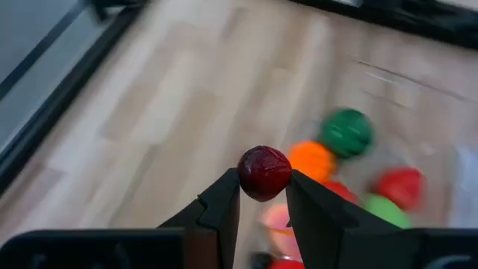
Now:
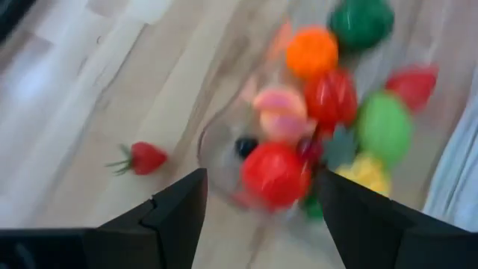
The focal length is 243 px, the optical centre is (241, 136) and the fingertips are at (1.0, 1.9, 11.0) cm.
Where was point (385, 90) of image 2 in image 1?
[379, 189]
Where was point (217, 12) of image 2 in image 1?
[217, 129]
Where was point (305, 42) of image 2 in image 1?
[301, 155]
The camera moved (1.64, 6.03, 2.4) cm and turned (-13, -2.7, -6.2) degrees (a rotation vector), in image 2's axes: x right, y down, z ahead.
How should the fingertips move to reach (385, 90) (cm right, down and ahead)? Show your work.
Match in image 1: (379, 189)
Lens distortion: small
Without the rotation = (379, 189) rotated by (13, 2.7, 6.2) degrees = (386, 149)
Disparity in y = 149 - 90 = 59 px
Pixels from centre = 149 - 136 = 13 px
Depth = (focal length × move down - pixels from centre × move ahead) / disparity = (243 × 6.03 - 13 × 2.4) / 59 = (1465.29 - 31.2) / 59 = 1434.09 / 59 = 24.3 cm
Right of the camera ≈ 14.5 cm
Down from the camera ≈ -4.8 cm
From the fingertips = (right, down, depth) - fingertips = (14.5, -4.8, 24.3) - (1.0, 1.9, 11.0) = (13.5, -6.7, 13.3) cm
Between the fingers? no
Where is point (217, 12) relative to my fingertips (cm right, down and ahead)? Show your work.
Match in image 1: (217, 129)
Lens distortion: small
Without the rotation = (217, 129) rotated by (13, 2.7, 6.2) degrees = (232, 71)
Disparity in y = 71 - 12 = 59 px
Pixels from centre = 71 - 136 = -65 px
Depth = (focal length × move down - pixels from centre × move ahead) / disparity = (243 × 6.03 - (-65) × 2.4) / 59 = (1465.29 - (-156)) / 59 = 1621.29 / 59 = 27.5 cm
Right of the camera ≈ -2.7 cm
Down from the camera ≈ -14.2 cm
From the fingertips = (right, down, depth) - fingertips = (-2.7, -14.2, 27.5) - (1.0, 1.9, 11.0) = (-3.7, -16.1, 16.5) cm
Between the fingers? no
